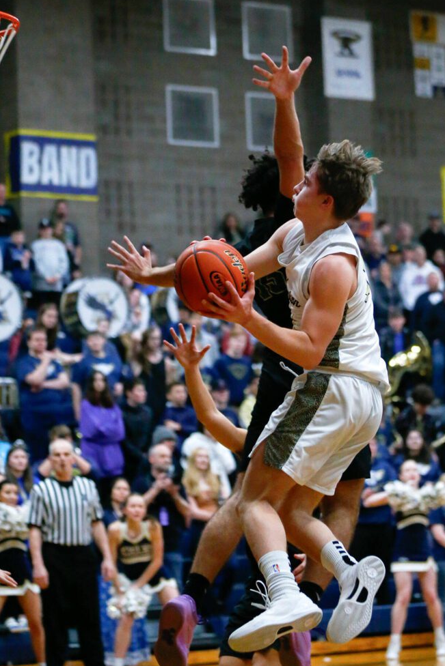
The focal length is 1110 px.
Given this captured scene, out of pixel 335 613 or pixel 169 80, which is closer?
pixel 335 613

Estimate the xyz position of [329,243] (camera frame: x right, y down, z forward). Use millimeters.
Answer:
(426, -357, 4431)

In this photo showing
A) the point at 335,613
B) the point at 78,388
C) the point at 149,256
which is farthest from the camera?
the point at 78,388

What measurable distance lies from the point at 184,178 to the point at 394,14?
216 inches

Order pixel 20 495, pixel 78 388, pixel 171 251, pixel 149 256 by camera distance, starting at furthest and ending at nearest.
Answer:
pixel 171 251 > pixel 78 388 > pixel 20 495 > pixel 149 256

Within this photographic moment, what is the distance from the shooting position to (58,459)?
857 cm

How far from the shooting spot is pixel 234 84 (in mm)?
18854

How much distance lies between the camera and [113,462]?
10.3 meters

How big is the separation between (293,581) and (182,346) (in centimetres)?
112

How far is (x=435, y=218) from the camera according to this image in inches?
702

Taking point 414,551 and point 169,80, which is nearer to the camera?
point 414,551

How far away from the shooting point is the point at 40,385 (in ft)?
35.2

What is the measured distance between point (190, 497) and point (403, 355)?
4.83 m

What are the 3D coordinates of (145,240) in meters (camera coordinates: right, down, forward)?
(-1.23, -1.47, 17.71)

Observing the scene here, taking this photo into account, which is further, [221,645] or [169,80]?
[169,80]

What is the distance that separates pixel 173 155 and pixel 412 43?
18.1 feet

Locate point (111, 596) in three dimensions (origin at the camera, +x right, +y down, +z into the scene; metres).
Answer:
(-0.92, 2.18, 9.23)

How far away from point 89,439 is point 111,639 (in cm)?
190

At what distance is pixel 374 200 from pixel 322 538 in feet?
51.1

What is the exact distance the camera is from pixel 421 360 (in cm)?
1408

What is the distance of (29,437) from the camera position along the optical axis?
35.5 feet

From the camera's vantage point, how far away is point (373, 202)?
767 inches

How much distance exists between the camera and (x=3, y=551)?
8.68 meters
